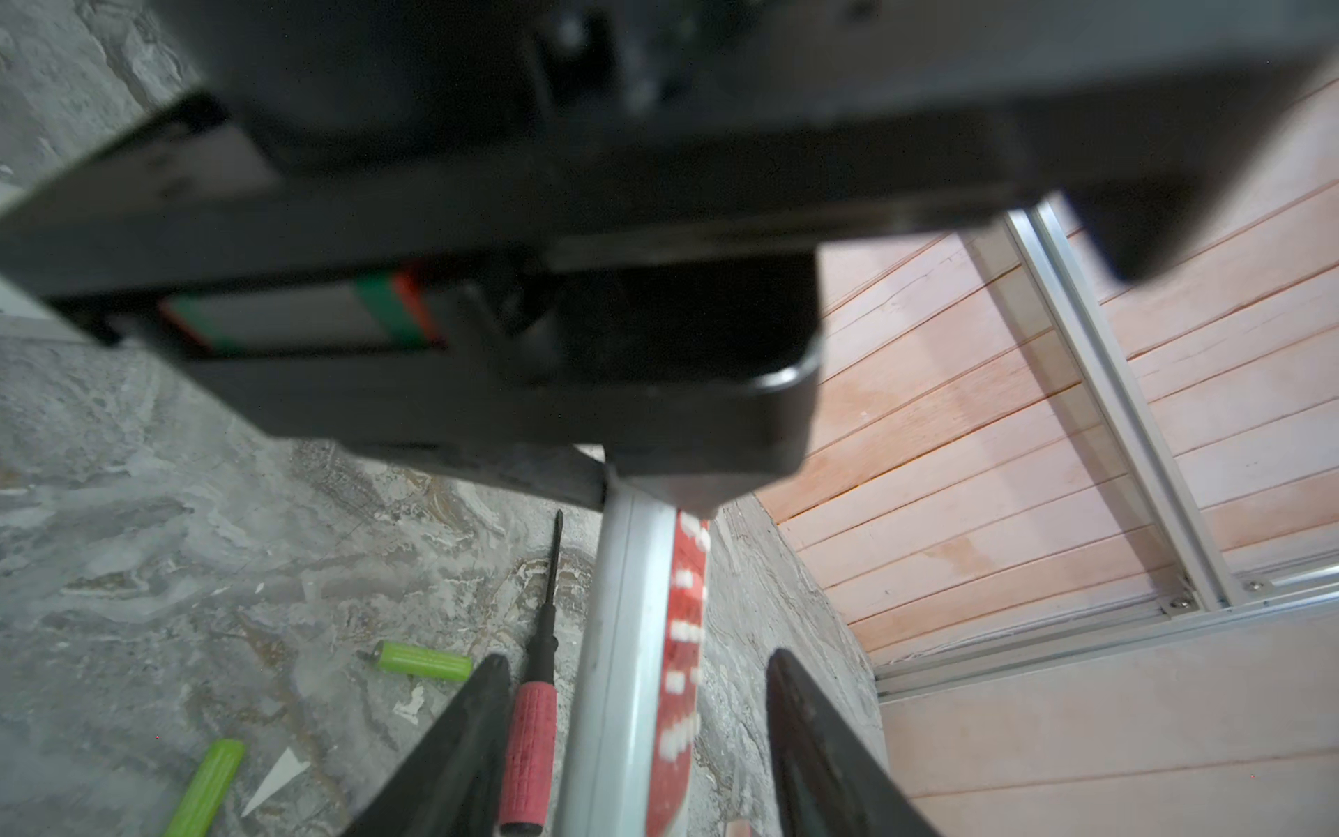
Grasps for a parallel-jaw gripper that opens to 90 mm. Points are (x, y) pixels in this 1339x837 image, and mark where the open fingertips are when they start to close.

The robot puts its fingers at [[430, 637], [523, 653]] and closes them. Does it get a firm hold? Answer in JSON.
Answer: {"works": false, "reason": "slips"}

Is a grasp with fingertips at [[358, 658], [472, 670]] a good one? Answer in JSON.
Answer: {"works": true}

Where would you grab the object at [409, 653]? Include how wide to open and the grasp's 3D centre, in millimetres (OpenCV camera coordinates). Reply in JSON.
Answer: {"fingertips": [[409, 709], [428, 627]], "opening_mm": 32, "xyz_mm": [-97, 108, 210]}

